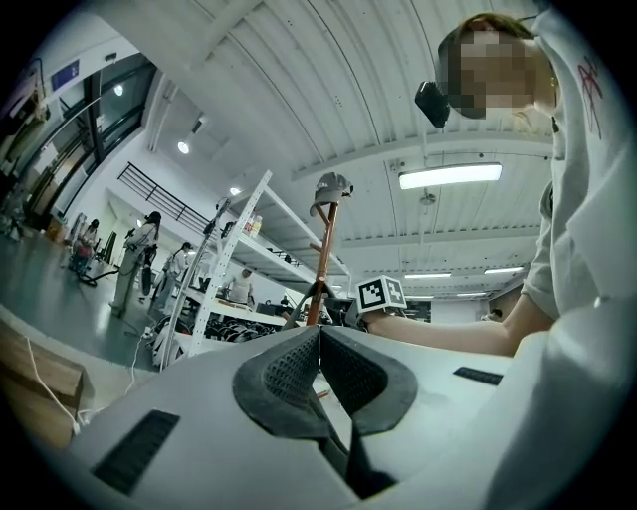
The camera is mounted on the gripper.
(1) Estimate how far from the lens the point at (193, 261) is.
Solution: around 1.05 m
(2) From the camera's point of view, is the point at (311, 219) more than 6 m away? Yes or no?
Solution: no
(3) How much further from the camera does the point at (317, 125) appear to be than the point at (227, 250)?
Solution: around 0.61 m
